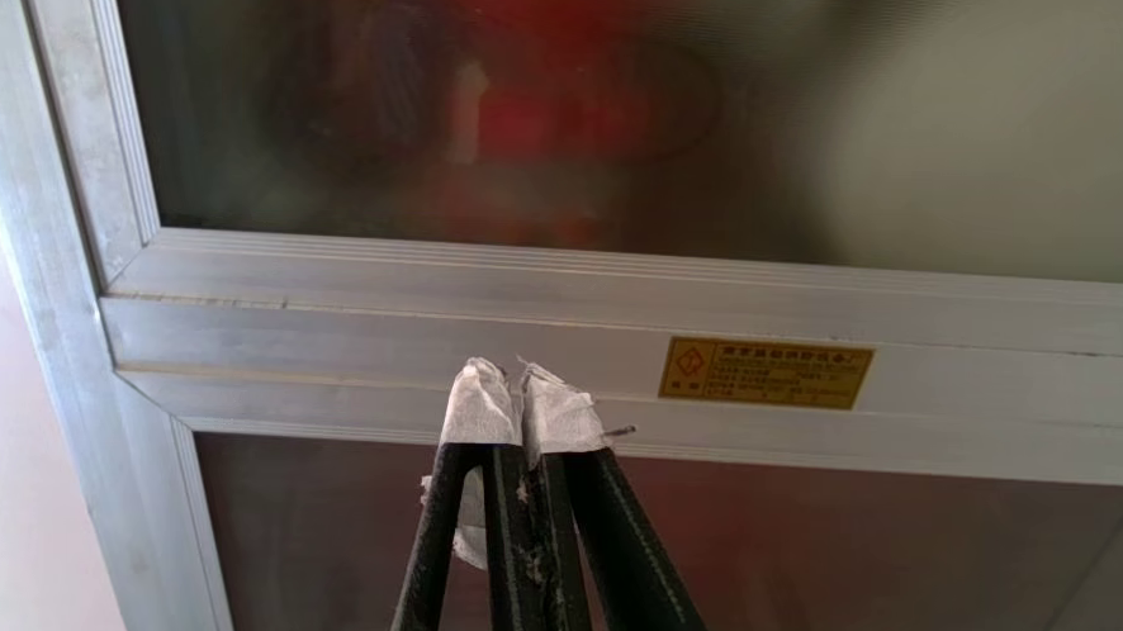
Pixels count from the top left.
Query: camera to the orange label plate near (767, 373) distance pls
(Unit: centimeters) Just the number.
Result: 36.9
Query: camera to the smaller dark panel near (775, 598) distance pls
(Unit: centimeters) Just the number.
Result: 46.5
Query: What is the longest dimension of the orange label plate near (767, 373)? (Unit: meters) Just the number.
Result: 0.091
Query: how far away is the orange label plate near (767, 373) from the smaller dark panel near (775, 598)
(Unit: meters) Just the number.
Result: 0.161
